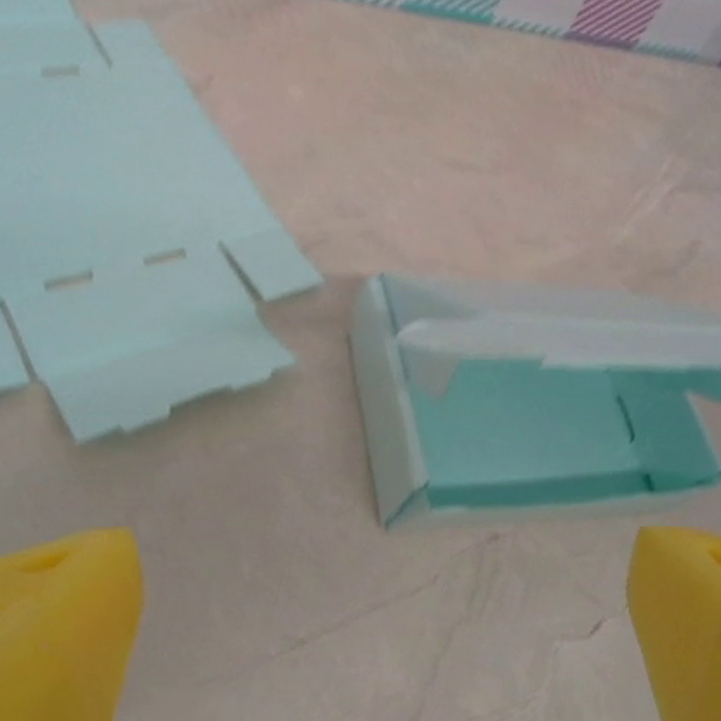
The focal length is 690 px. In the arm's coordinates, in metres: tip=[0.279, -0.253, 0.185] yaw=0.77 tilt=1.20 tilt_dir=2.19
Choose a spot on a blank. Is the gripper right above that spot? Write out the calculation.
Blank: at (42, 218)
Where the gripper would land: below the picture
Offset right in the picture ≈ -0.107 m
Offset up in the picture ≈ 0.210 m
Picture right, in the arm's axes = (cos(yaw), sin(yaw)) = (cos(0.77), sin(0.77)) = (0.718, 0.696)
Picture up, in the arm's axes = (-sin(yaw), cos(yaw)) = (-0.696, 0.718)
Move = offset right * picture right + offset up * picture up = -0.107 * (0.718, 0.696) + 0.210 * (-0.696, 0.718) = (-0.223, 0.076) m
Target = tip + move = (0.279, -0.253) + (-0.223, 0.076) = (0.056, -0.177) m
Distance to move = sqrt((-0.223)^2 + 0.076^2) = 0.236 m
Lined up (within 0.02 m)? 0.236 >= 0.02, so no
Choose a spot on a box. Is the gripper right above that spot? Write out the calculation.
Box: at (530, 409)
Where the gripper would land: below the picture
Offset right in the picture ≈ 0.140 m
Offset up in the picture ≈ 0.153 m
Picture right, in the arm's axes = (cos(yaw), sin(yaw)) = (cos(0.77), sin(0.77)) = (0.718, 0.696)
Picture up, in the arm's axes = (-sin(yaw), cos(yaw)) = (-0.696, 0.718)
Move = offset right * picture right + offset up * picture up = 0.140 * (0.718, 0.696) + 0.153 * (-0.696, 0.718) = (-0.006, 0.207) m
Target = tip + move = (0.279, -0.253) + (-0.006, 0.207) = (0.273, -0.046) m
Distance to move = sqrt((-0.006)^2 + 0.207^2) = 0.207 m
Lined up (within 0.02 m)? 0.207 >= 0.02, so no
